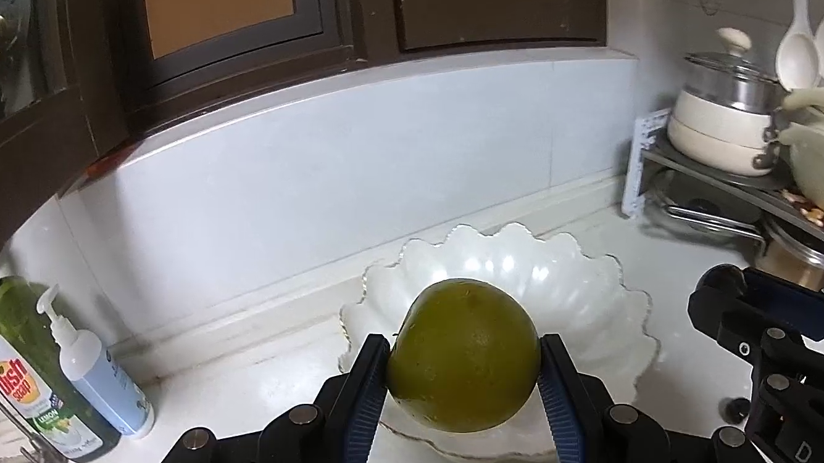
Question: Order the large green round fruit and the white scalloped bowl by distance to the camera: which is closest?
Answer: The large green round fruit

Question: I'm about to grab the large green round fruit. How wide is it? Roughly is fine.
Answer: About 4 centimeters

